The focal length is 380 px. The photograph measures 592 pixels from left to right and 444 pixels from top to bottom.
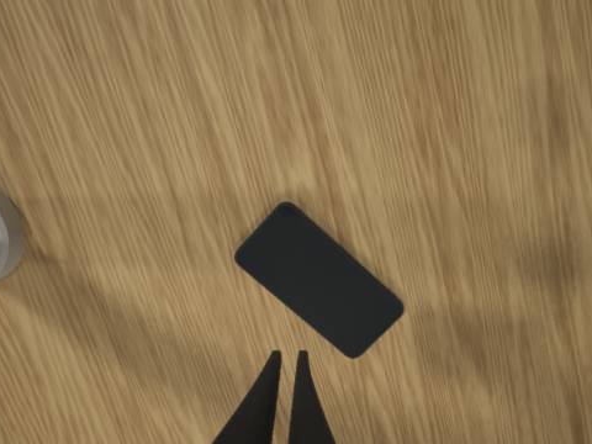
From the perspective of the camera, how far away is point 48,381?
0.361 meters

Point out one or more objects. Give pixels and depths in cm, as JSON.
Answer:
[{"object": "phone", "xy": [318, 280], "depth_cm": 31.9}]

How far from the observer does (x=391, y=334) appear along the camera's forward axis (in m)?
0.335

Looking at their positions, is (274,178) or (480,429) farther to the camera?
(480,429)

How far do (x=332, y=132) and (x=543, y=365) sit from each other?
28.6cm

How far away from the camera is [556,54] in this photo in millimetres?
280

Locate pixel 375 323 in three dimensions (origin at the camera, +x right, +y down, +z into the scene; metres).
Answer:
(0.070, 0.088, 0.324)

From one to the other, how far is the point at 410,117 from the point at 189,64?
17.6cm

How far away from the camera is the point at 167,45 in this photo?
0.972 ft

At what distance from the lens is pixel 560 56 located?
11.02 inches

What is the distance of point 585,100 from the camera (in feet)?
0.936

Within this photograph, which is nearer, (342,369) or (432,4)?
(432,4)

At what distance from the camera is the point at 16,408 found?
0.369m

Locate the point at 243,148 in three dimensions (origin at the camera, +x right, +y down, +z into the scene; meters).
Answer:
(-0.041, -0.059, 0.309)

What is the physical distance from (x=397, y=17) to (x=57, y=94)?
0.878 feet

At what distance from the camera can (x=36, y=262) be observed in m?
0.338

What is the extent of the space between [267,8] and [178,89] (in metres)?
0.091
